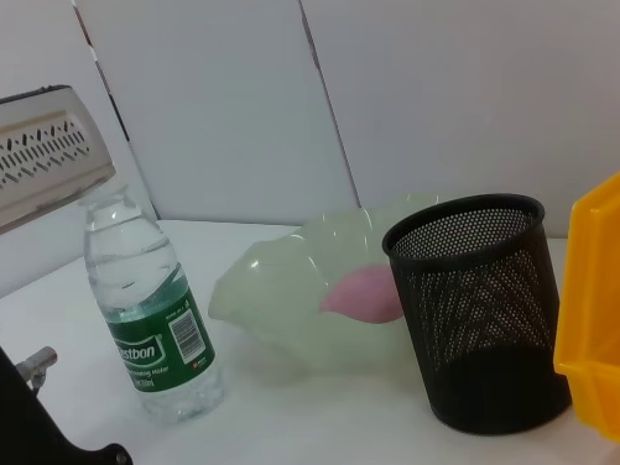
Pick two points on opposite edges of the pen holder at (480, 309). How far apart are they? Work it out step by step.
Physical span: about 12.9 cm
Opposite edges: (458, 199), (498, 435)
Span in pixels = sqrt((498 - 458)^2 + (435 - 199)^2) = 239 px
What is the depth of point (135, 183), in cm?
104.5
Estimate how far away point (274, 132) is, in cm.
78.8
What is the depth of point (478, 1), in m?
0.545
